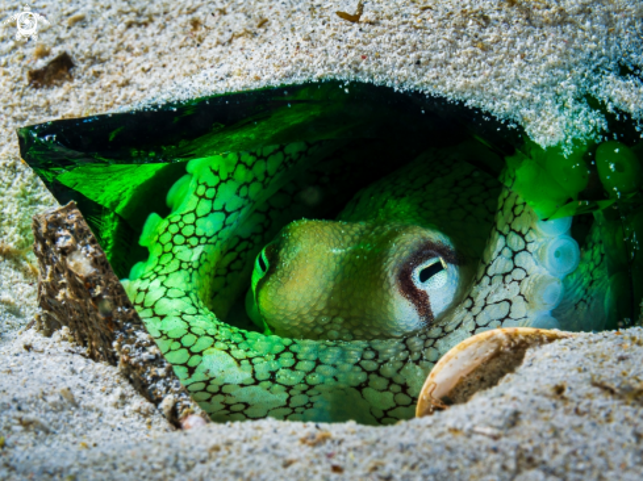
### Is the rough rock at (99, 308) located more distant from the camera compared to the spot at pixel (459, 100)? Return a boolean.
false

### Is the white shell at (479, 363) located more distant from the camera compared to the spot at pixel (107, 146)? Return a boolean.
false

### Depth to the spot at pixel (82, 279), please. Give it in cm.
~9.5 cm

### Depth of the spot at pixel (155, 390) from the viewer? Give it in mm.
~93 mm

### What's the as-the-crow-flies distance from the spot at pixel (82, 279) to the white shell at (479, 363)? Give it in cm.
~6.4 cm

